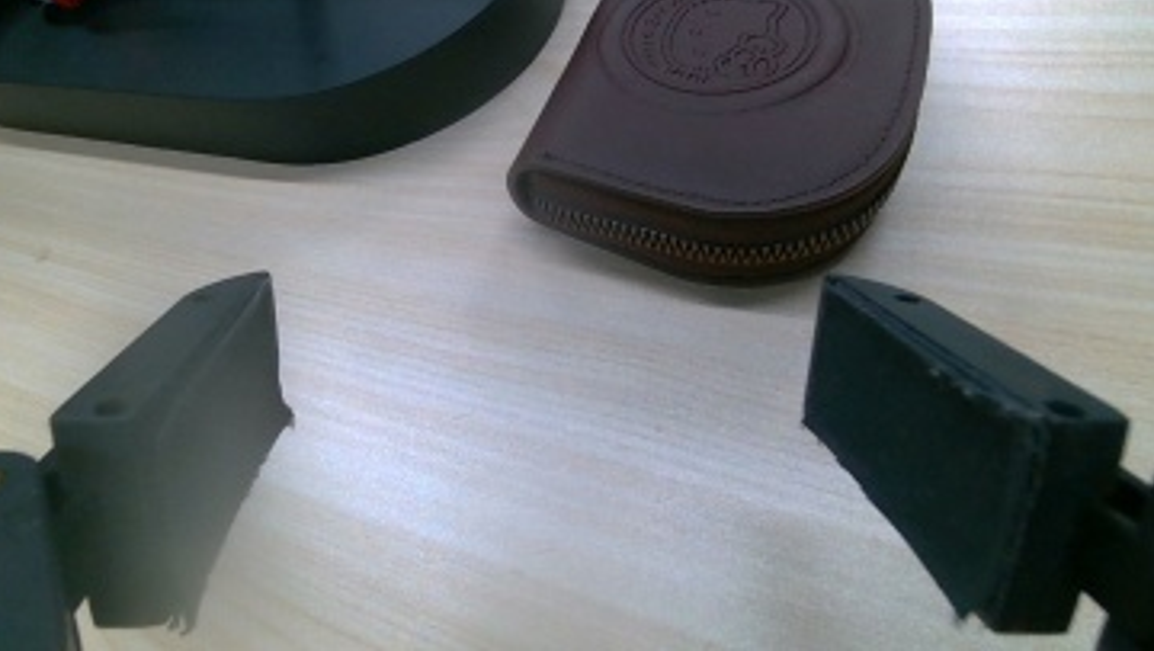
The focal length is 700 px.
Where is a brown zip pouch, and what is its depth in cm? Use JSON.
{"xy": [710, 161], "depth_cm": 15.6}
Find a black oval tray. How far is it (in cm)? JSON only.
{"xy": [318, 14], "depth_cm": 27.6}
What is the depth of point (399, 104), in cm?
21.0
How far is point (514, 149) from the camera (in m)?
0.210
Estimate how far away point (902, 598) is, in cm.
12.4
